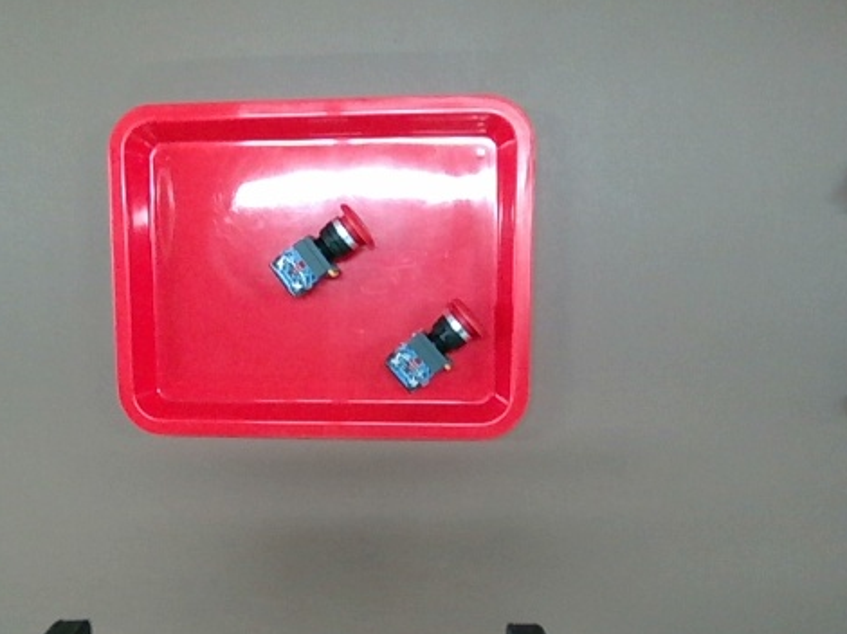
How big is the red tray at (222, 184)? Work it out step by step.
Actual span ≈ 32.9 cm
Opposite edges: (114, 268), (530, 268)
Apparent span = 530 - 114 = 416 px
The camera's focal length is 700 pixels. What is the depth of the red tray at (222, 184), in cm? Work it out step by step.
Distance from the camera = focal length * actual span / apparent span = 700 * 32.9 / 416 = 55.4 cm
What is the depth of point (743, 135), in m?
0.537
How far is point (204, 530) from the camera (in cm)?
61.6
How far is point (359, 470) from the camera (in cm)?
59.8
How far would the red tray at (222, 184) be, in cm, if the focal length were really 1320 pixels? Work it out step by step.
Distance from the camera = focal length * actual span / apparent span = 1320 * 32.9 / 416 = 104.4 cm
